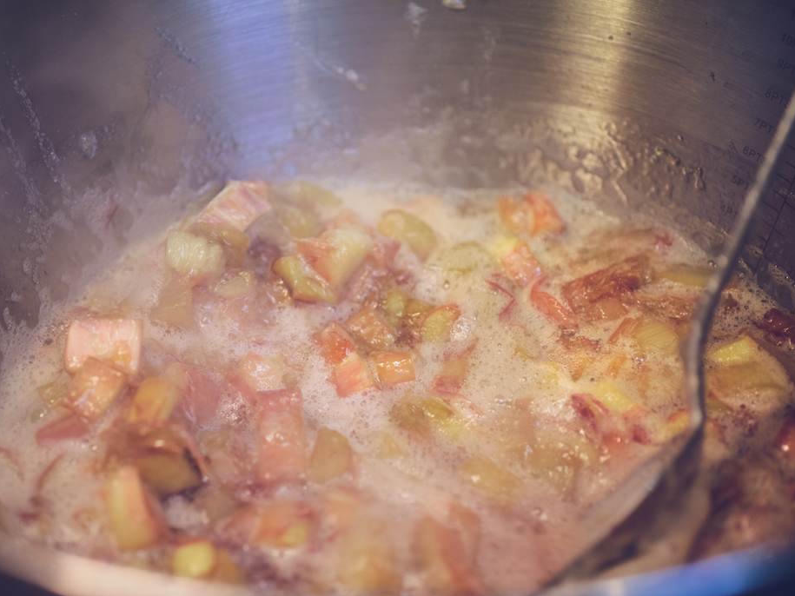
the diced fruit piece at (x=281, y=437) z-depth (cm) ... 28.6
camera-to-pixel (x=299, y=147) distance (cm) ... 36.4
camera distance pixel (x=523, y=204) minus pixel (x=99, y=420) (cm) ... 6.5
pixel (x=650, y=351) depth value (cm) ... 31.2
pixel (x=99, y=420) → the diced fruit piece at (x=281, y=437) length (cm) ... 5.1
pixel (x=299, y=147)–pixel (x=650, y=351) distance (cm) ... 13.7
